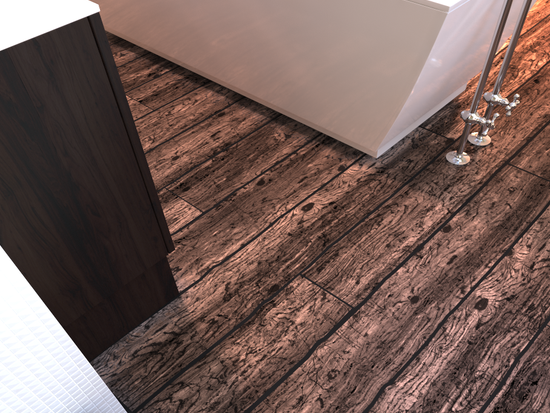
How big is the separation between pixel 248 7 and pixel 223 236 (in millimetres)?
776

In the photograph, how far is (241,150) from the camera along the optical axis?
6.79 ft

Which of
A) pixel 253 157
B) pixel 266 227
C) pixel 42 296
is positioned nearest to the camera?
pixel 42 296

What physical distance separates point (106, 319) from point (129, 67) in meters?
1.53

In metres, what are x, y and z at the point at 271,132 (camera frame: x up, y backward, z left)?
(0.29, -2.15, 0.01)

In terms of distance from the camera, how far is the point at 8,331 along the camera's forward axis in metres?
0.80

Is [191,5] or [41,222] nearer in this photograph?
[41,222]

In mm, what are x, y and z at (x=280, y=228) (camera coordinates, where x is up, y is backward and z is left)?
(-74, -1757, -19)

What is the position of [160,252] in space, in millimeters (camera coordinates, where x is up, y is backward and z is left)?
(-119, -1382, 294)

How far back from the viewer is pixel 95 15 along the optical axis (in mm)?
922

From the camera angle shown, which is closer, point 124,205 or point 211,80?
point 124,205

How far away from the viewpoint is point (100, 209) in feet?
3.76

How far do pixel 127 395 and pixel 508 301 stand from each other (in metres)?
1.09

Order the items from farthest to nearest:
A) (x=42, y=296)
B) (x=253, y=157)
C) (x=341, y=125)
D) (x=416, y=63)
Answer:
(x=253, y=157) > (x=341, y=125) > (x=416, y=63) > (x=42, y=296)

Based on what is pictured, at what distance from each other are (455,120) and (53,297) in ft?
5.44

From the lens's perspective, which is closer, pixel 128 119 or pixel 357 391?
pixel 128 119

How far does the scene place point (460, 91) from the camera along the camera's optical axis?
2246mm

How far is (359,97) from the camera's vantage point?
1748 mm

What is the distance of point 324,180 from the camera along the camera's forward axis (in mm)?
1926

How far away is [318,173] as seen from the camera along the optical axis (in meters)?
1.96

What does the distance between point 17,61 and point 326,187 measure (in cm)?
120

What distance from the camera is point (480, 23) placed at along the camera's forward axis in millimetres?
1622

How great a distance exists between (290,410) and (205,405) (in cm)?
22
